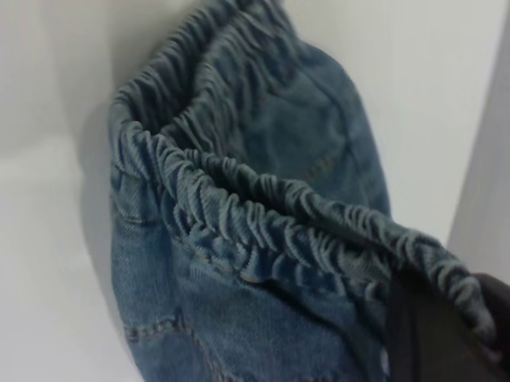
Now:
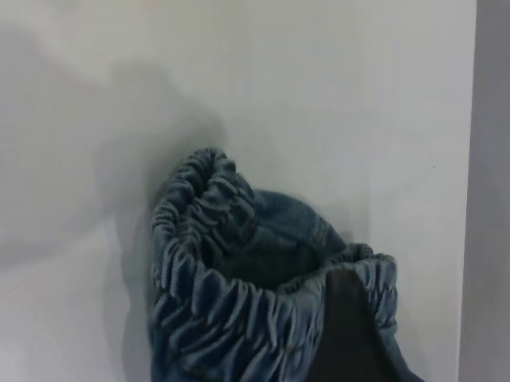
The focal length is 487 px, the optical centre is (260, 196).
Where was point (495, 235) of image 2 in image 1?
[492, 156]
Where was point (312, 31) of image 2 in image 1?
out of view
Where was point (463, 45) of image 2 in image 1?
out of view
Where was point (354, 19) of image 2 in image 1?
out of view
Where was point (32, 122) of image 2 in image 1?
out of view
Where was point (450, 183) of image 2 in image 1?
[473, 80]
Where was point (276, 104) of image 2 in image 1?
out of view
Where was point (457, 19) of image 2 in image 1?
out of view
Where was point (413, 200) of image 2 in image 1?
[441, 80]
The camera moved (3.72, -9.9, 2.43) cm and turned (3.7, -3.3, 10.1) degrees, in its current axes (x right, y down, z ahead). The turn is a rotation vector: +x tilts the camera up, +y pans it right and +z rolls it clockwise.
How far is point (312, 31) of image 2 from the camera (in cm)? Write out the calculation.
Match in image 1: out of view, so can't triangulate
Depth ≈ 26.3 cm
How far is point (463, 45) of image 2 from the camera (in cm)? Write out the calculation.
Match in image 1: out of view, so can't triangulate
Depth ≈ 37.0 cm
